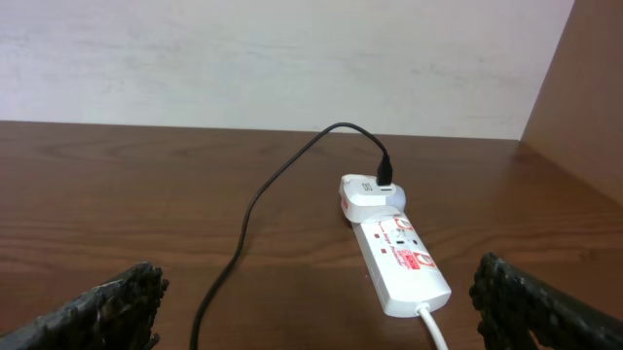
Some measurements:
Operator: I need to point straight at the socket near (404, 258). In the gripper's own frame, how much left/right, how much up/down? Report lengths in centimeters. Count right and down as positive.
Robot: 9.3, 13.4
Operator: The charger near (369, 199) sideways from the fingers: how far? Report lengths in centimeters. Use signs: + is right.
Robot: 6.5
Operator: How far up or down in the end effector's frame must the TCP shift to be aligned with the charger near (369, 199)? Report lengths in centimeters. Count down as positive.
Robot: 9.9
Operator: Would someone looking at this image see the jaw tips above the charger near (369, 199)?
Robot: no
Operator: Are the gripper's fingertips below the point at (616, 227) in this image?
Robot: yes
